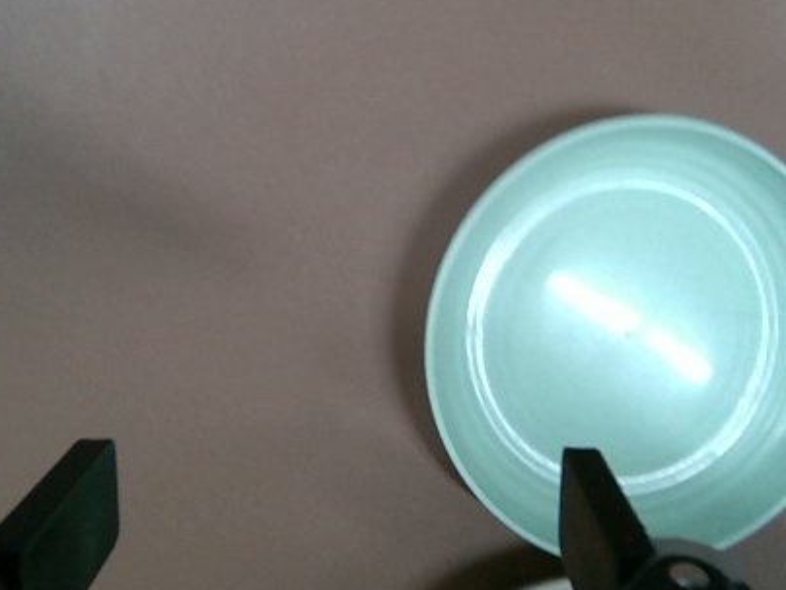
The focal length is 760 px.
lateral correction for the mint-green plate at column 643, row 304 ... right 12.7 cm
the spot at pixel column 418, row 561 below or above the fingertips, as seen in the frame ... below
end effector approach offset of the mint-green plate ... 18.2 cm
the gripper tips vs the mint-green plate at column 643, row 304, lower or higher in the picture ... lower
